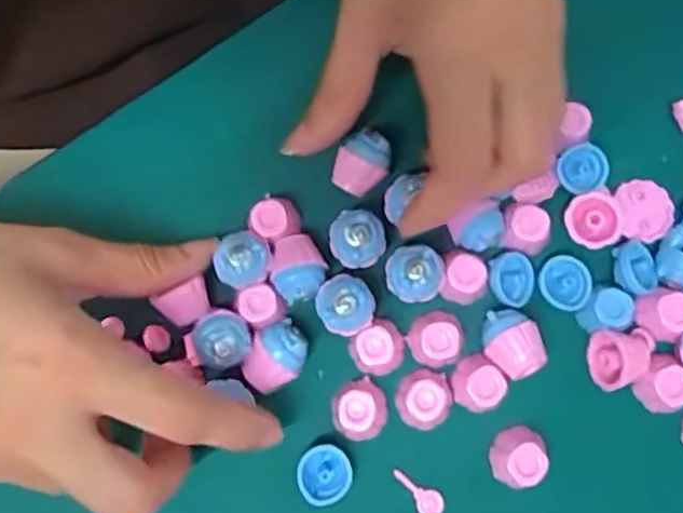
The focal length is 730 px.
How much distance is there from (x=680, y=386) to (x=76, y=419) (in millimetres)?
200

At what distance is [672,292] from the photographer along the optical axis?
0.868 ft

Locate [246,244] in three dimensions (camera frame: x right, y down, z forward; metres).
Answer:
(-0.034, -0.005, 0.260)

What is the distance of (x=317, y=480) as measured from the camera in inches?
10.47

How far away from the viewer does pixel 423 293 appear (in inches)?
10.24

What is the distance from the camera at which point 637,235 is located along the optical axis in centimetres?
27.8

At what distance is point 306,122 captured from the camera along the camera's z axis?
10.10 inches

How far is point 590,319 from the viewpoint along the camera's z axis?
0.876 ft

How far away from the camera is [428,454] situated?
272 millimetres

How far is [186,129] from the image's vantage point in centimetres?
28.8

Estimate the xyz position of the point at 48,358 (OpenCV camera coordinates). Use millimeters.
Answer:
(-84, 28, 211)

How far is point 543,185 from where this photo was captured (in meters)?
0.276

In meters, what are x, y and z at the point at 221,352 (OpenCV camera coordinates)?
(-0.041, 0.032, 0.254)
